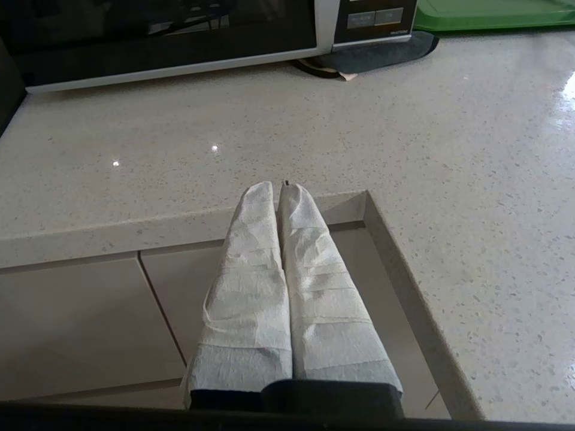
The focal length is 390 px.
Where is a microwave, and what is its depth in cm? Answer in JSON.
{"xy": [81, 43], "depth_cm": 43.9}
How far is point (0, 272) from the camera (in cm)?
33.9
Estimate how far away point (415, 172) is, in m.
0.343
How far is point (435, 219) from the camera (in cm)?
30.3
